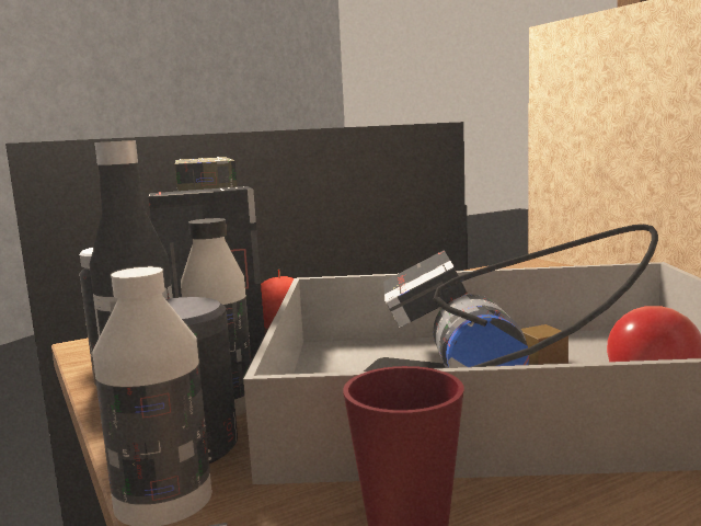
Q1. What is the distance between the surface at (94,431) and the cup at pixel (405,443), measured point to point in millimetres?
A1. 308 mm.

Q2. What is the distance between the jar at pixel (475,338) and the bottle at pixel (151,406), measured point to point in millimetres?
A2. 256 mm.

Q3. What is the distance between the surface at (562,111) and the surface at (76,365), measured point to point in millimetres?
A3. 792 mm.

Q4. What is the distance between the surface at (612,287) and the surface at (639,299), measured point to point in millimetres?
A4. 32 mm.

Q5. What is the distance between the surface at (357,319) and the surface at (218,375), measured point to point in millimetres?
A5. 276 mm.

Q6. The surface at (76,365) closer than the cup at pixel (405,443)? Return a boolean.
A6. False

